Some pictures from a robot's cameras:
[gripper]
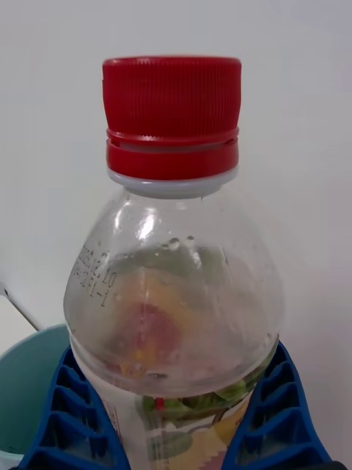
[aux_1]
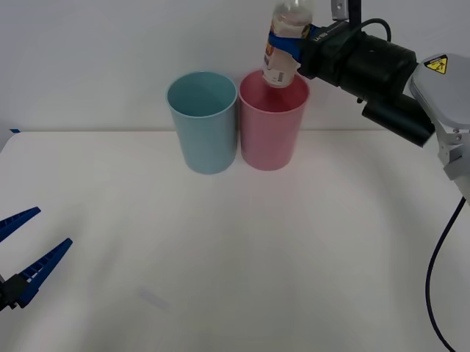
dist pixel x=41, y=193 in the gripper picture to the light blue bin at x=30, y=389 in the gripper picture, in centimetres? 28.6 centimeters
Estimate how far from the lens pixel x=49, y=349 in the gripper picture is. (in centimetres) 36.4 centimeters
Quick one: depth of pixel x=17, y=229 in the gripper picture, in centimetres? 60.5 centimeters
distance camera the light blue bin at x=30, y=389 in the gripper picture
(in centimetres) 35.7 centimeters
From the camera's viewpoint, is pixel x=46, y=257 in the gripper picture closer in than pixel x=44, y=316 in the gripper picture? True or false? true
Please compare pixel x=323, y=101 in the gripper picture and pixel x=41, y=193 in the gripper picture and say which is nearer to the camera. pixel x=323, y=101 in the gripper picture
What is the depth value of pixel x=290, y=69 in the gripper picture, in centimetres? 21.3 centimeters
